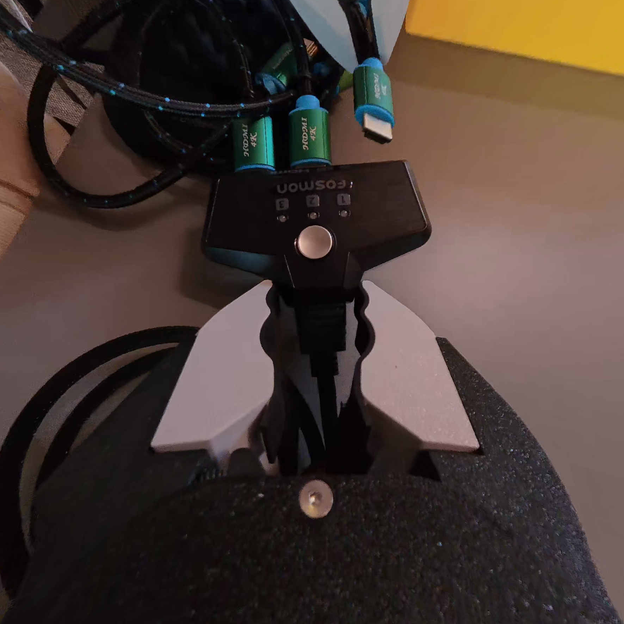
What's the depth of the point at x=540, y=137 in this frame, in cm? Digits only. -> 19.0
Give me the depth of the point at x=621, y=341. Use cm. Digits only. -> 16.8
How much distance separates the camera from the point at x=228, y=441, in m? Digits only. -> 0.066
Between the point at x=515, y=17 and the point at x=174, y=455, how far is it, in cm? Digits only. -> 30.1
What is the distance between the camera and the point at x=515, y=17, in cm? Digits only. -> 17.6
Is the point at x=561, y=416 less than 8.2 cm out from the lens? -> no
